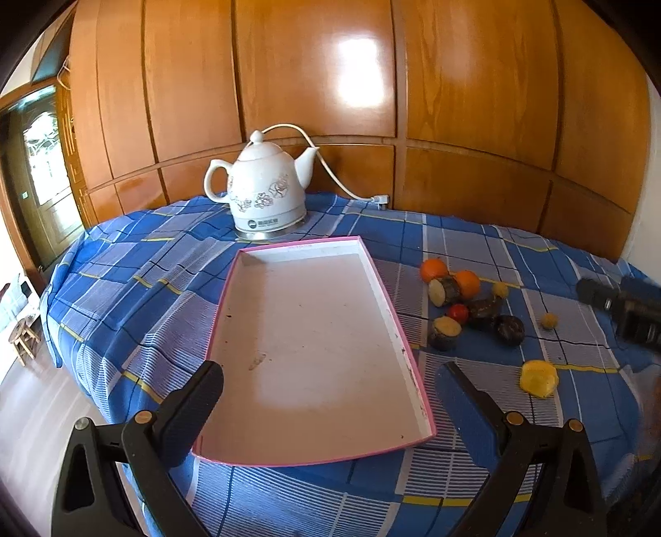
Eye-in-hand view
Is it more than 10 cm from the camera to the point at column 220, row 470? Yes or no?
Yes

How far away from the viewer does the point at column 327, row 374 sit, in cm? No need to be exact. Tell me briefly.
About 23 cm.

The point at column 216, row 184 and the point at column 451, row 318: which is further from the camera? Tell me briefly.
The point at column 216, row 184 is further away.

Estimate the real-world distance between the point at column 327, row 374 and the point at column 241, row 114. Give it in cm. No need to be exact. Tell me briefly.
That's roughly 64 cm.

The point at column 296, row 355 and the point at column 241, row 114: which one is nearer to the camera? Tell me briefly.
The point at column 296, row 355, it seems.

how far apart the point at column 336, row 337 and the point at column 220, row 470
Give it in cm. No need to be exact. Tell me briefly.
approx 18 cm

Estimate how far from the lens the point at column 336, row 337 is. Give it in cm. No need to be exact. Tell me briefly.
Maybe 27 cm.

